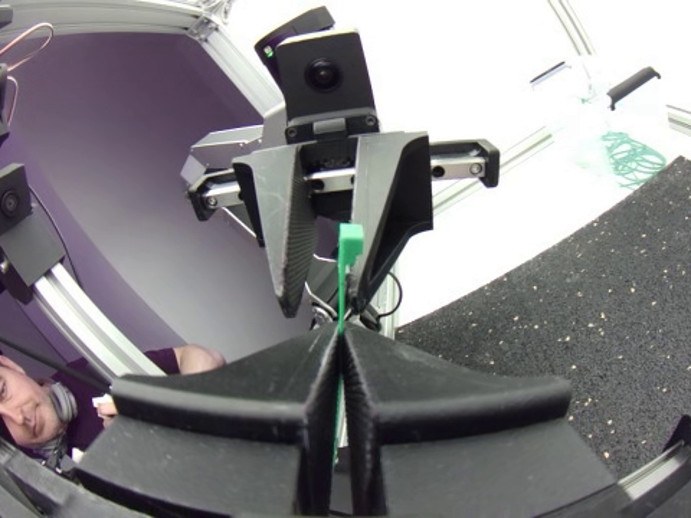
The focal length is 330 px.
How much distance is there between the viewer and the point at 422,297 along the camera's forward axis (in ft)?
1.89

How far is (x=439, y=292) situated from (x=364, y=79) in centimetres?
46.0

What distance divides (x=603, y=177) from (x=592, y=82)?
8.84 inches

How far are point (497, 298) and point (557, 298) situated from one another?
0.10 meters

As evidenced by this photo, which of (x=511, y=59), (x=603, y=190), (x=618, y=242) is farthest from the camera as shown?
(x=511, y=59)

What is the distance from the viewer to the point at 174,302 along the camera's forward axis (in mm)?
1270

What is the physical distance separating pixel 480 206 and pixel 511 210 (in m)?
0.10

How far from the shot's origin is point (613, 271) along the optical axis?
306 millimetres

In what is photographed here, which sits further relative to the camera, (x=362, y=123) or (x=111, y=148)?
(x=111, y=148)

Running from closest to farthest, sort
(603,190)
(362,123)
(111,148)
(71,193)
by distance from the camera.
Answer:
1. (362,123)
2. (603,190)
3. (71,193)
4. (111,148)

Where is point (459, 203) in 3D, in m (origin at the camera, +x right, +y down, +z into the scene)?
(0.277, -0.132, 0.751)

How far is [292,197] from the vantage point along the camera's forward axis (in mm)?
122

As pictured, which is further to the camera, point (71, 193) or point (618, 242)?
point (71, 193)

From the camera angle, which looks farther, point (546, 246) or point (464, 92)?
point (464, 92)

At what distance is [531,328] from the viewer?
35.2cm

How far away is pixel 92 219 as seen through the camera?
3.545 ft

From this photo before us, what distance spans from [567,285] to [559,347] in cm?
9.4

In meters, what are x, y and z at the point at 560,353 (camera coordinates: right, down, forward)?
(0.237, 0.108, 0.296)

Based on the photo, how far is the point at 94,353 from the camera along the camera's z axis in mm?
178

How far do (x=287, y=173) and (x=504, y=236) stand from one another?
0.52 meters

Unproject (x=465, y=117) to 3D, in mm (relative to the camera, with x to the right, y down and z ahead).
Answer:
(288, -336, 693)

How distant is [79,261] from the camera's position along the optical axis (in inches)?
38.77

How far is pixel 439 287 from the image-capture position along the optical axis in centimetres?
56.4
